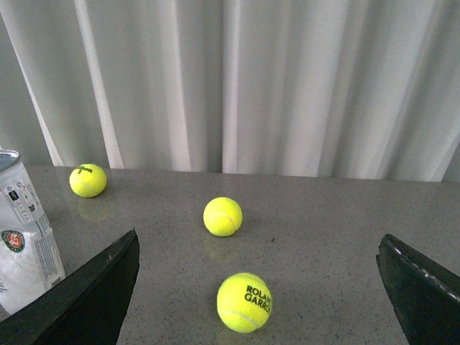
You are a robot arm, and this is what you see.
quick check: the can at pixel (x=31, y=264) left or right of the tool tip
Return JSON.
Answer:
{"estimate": "left"}
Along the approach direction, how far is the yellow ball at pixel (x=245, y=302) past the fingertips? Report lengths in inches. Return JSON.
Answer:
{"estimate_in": 5}
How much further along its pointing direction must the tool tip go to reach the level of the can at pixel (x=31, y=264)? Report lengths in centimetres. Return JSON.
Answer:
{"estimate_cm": 15}
